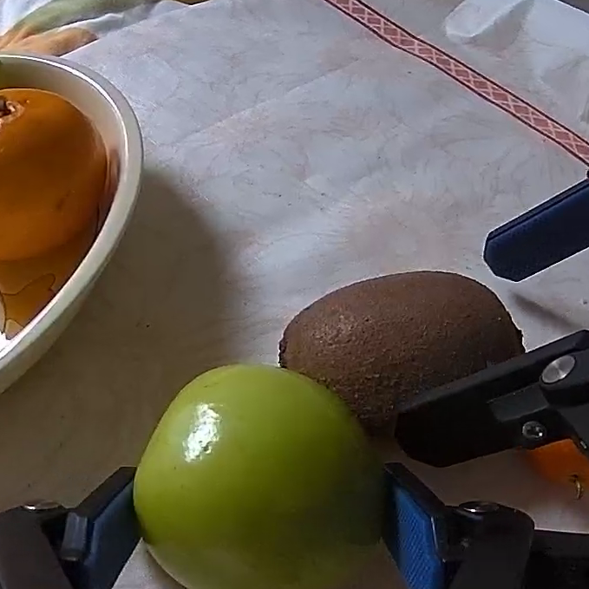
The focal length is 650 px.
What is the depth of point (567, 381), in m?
0.103
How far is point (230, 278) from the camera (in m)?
0.219
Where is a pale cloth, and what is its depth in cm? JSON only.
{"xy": [322, 133], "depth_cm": 26.7}
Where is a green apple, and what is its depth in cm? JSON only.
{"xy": [259, 477], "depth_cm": 12.1}
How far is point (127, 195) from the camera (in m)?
0.192
